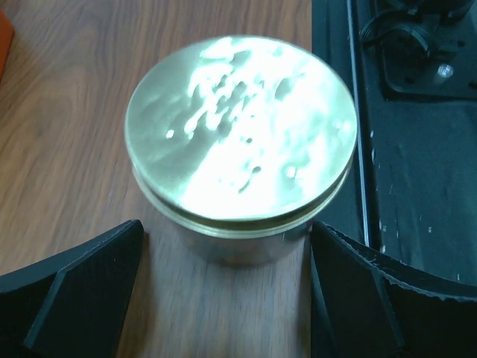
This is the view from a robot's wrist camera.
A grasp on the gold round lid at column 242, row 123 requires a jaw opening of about 0.08 meters.
